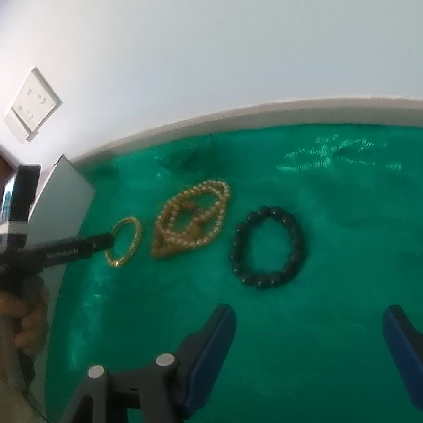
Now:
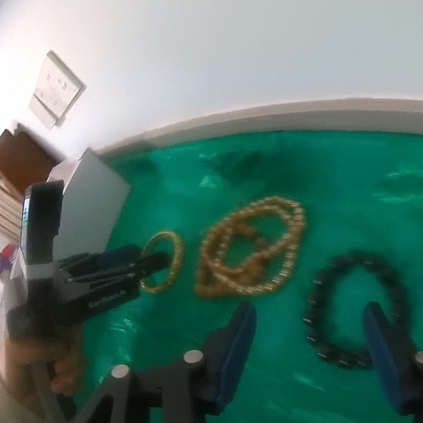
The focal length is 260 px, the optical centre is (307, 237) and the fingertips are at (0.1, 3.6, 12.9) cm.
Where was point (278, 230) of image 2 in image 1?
[211, 201]
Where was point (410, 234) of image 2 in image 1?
[305, 191]
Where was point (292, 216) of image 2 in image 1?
[221, 191]
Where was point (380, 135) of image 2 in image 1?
[282, 128]
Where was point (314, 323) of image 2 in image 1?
[238, 259]
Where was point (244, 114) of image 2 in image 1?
[187, 123]
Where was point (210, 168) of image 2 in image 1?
[162, 166]
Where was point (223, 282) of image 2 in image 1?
[172, 242]
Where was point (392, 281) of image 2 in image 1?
[292, 224]
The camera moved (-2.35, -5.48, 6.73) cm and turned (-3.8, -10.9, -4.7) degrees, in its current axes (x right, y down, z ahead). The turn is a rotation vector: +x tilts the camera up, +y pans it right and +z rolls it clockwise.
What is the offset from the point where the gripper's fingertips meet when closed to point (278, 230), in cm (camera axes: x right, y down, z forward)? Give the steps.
Same point in image 1: (211, 201)
Lens distortion: small
Corrected for the turn = (211, 201) rotated by (3.8, 10.9, 4.7) degrees = (267, 180)
Shift in y = 180 - 230 = -50 px
Pixels from centre = 180 - 237 = -57 px
Depth = (focal length × move down - pixels from centre × move ahead) / shift = (260 × (-5.48) - (-57) × 6.73) / (-50) = (-1424.8 - (-383.61)) / (-50) = -1041.19 / (-50) = 20.8 cm
Right of the camera = (x - centre x) × depth / focal length = (278 - 307) × 20.8 / 260 = -2.3 cm
Down from the camera = (y - centre y) × depth / focal length = (230 - 237) × 20.8 / 260 = -0.6 cm
Offset = (right, down, depth) - fingertips = (-2.3, -0.6, 20.8) - (0.1, 3.6, 12.9) = (-2.4, -4.2, 7.9) cm
Between the fingers? no
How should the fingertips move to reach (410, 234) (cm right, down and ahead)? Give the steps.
Same point in image 1: (305, 191)
Lens distortion: small
Corrected for the turn = (305, 191) rotated by (3.8, 10.9, 4.7) degrees = (360, 174)
Shift in y = 174 - 234 = -60 px
Pixels from centre = 174 - 237 = -63 px
Depth = (focal length × move down - pixels from centre × move ahead) / shift = (260 × (-5.48) - (-63) × 6.73) / (-60) = (-1424.8 - (-423.99)) / (-60) = -1000.81 / (-60) = 16.7 cm
Right of the camera ≈ 7.0 cm
Down from the camera ≈ -0.2 cm
Offset = (right, down, depth) - fingertips = (7.0, -0.2, 16.7) - (0.1, 3.6, 12.9) = (6.9, -3.8, 3.8) cm
Between the fingers? no
